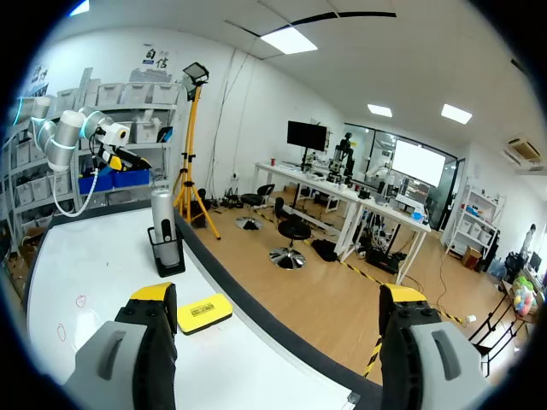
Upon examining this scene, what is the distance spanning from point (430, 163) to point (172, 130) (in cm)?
278.2

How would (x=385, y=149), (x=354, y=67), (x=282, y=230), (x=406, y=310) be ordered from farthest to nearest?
(x=385, y=149)
(x=354, y=67)
(x=282, y=230)
(x=406, y=310)

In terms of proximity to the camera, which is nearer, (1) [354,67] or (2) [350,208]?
(2) [350,208]

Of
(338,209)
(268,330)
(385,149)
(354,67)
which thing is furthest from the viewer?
(385,149)

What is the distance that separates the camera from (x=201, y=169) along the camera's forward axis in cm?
249.5

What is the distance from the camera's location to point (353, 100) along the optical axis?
3584 mm

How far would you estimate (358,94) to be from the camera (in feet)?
10.290

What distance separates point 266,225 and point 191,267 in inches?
81.43

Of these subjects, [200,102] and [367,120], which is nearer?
[200,102]

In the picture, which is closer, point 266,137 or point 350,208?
point 350,208

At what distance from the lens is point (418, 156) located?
1439 mm

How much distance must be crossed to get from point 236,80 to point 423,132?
16.484 ft

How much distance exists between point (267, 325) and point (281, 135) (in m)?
3.616

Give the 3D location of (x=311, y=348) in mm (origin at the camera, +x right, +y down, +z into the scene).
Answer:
(62, 261, 257)

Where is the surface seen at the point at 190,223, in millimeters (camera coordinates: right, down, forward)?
(-1001, 163, 1878)

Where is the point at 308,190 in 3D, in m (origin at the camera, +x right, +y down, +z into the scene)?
(0.705, -0.416, 4.076)

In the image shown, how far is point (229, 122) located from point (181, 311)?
282.9 cm

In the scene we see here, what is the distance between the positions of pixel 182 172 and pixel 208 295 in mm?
2059

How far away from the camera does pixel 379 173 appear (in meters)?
2.817

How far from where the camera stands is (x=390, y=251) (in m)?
2.320

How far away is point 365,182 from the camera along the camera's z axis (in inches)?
120.15

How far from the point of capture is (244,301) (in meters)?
0.346

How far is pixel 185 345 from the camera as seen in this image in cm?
20.9
